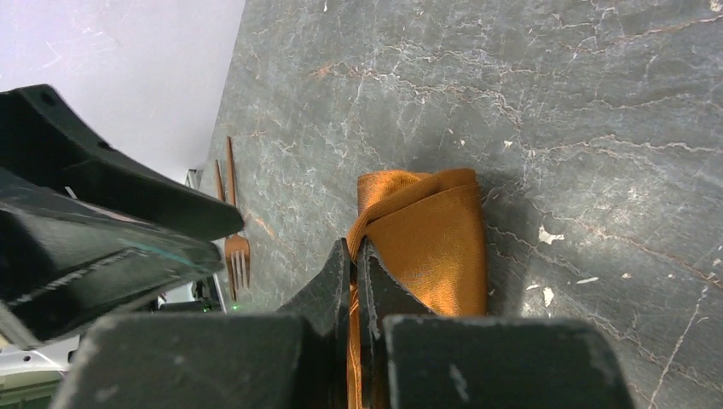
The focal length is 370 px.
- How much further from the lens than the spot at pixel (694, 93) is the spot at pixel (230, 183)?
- about 365 millimetres
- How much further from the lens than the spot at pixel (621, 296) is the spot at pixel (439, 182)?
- about 31 millimetres
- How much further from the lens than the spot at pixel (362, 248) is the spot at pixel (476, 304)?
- about 36 millimetres
